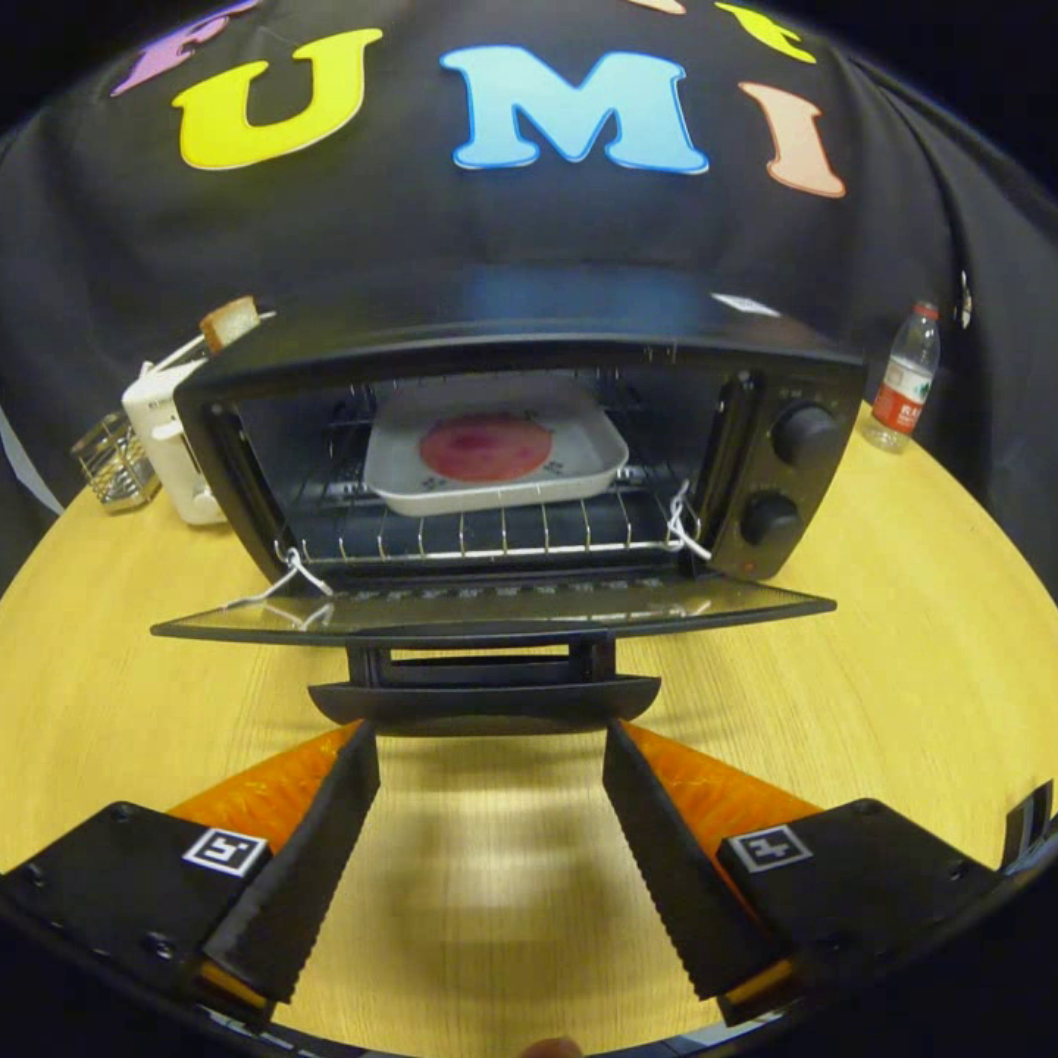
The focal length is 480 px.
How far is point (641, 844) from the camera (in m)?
0.098
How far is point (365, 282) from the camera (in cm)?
54.1
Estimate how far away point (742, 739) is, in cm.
21.2
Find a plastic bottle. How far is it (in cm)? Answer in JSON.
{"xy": [888, 428], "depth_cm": 39.1}
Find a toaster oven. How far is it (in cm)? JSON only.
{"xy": [659, 534], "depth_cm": 24.9}
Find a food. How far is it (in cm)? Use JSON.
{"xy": [490, 445], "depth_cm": 29.3}
